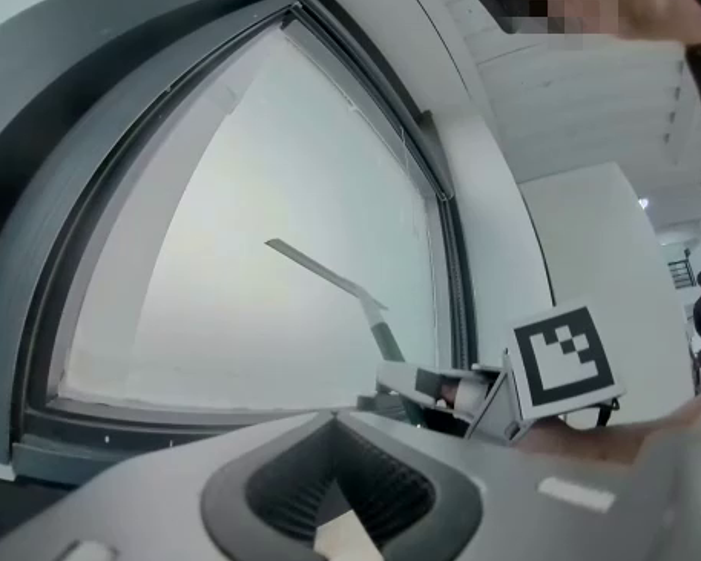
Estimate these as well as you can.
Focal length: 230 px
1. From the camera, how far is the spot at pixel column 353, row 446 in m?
about 0.080 m
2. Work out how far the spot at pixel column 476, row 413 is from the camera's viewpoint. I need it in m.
about 0.127 m
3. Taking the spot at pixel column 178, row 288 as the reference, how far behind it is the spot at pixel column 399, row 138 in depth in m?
about 0.489 m
